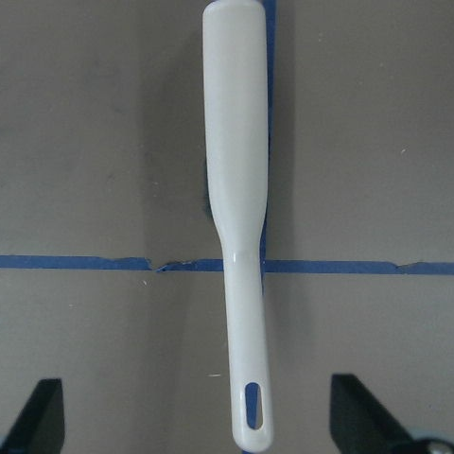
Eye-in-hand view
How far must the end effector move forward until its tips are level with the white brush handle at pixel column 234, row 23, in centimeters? 11.7 cm.
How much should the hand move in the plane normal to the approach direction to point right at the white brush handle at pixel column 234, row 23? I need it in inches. Right 1.2 in / up 6.7 in.
